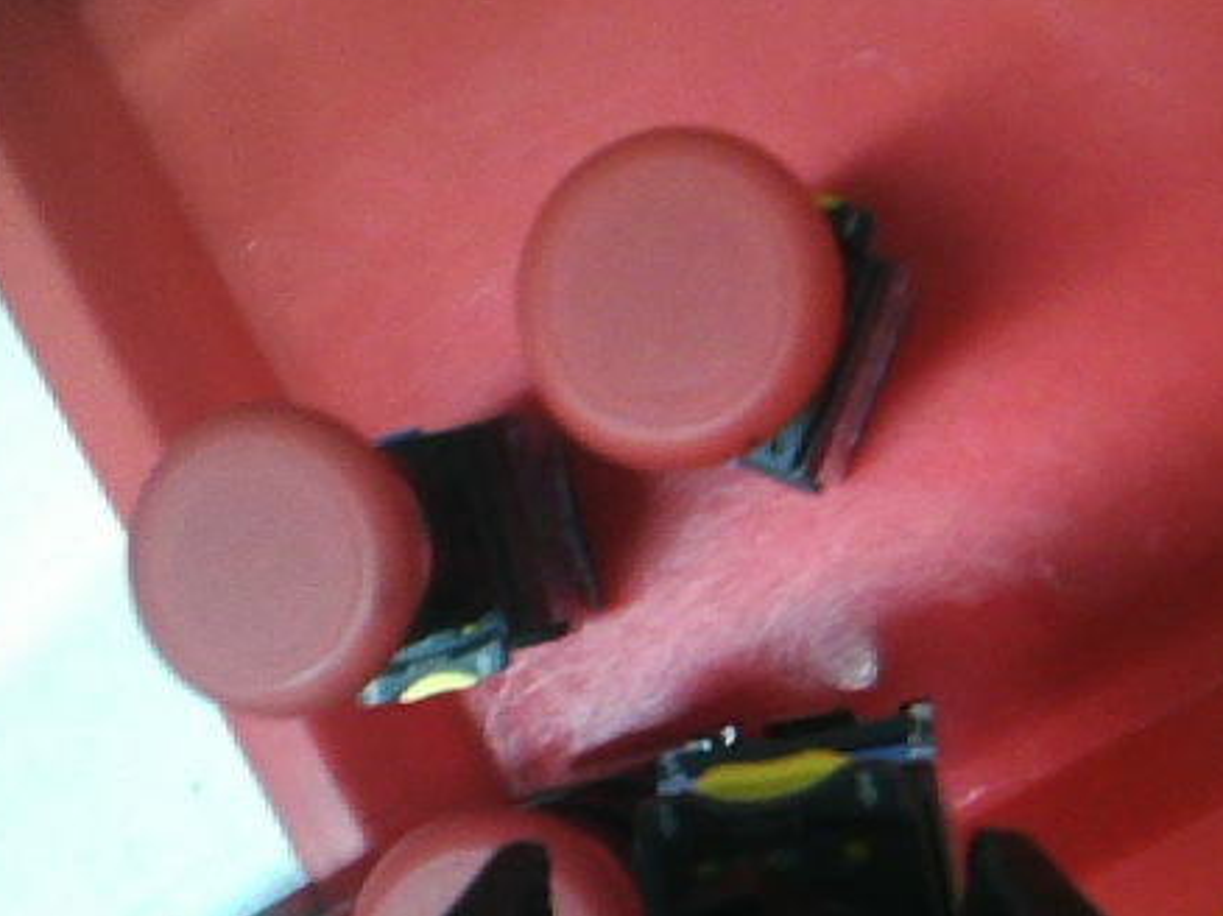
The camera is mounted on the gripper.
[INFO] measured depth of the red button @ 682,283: 0.157 metres
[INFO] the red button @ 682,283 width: 0.037 metres
